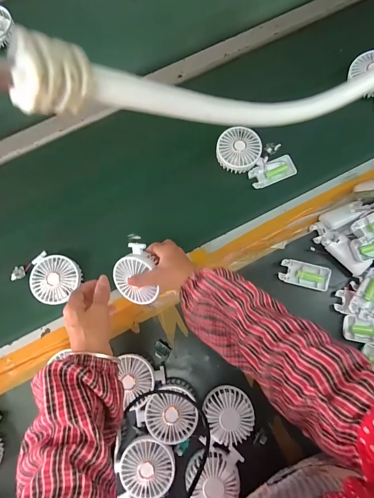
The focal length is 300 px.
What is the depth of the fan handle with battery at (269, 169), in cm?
61.1
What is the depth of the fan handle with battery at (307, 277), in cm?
57.9
